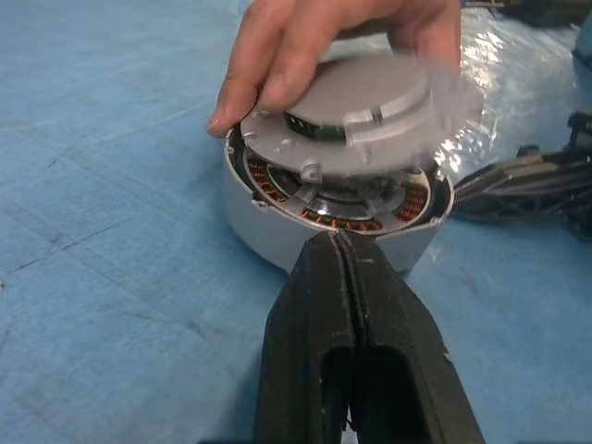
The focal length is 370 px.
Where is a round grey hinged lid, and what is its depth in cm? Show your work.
Pixel: (398, 104)
Edge pixels: (243, 136), (481, 96)
Apparent size = √((481 - 243)² + (136 - 96)²) = 241 px
Physical size ≈ 8.7 cm
Depth = focal length · physical size / apparent size = 370 · 8.7 / 241 = 13.4 cm
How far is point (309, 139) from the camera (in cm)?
13.0
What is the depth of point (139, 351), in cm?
11.0
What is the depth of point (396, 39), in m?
0.180
